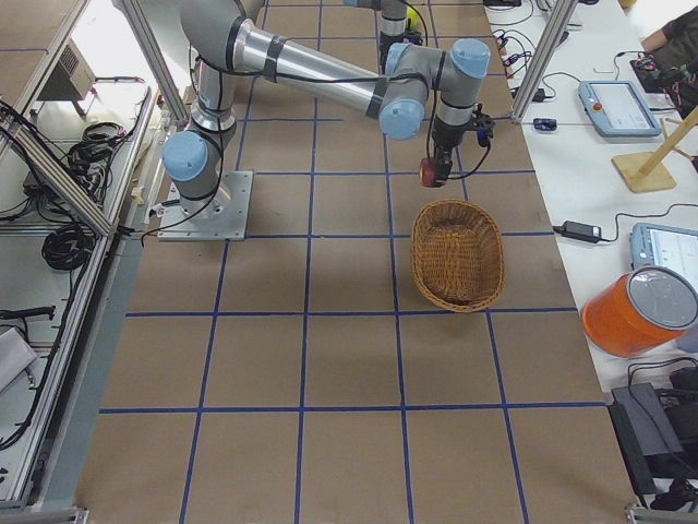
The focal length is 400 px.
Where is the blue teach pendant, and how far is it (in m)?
(616, 108), 1.514 m
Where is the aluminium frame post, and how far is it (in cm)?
(558, 23), 110.1 cm
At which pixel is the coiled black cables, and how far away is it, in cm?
(65, 247), 199.2 cm
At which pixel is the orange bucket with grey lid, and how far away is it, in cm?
(641, 310), 92.0 cm
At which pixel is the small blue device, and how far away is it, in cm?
(539, 123), 149.4 cm
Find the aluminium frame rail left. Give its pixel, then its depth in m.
(37, 156), 1.527 m
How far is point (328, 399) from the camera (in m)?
0.957
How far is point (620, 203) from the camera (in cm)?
133.1
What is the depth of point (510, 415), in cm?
93.6
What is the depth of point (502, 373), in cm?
98.0
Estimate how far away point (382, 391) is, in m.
0.964
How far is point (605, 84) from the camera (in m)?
1.590
